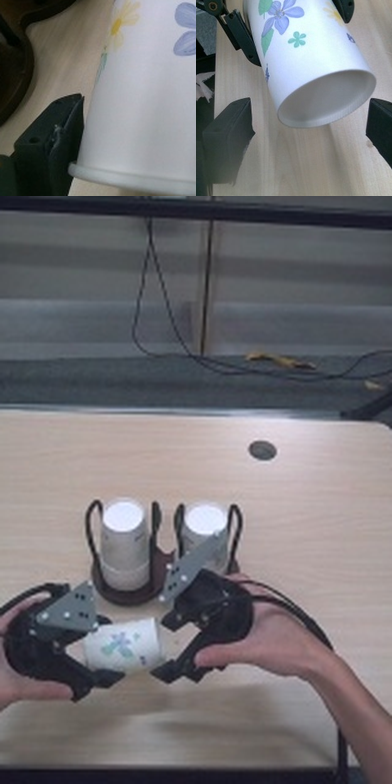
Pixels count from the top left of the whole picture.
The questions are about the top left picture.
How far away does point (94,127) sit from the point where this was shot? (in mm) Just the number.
67

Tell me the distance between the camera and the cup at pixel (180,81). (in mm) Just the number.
57

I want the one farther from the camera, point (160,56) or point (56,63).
point (56,63)

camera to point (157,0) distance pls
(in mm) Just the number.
63

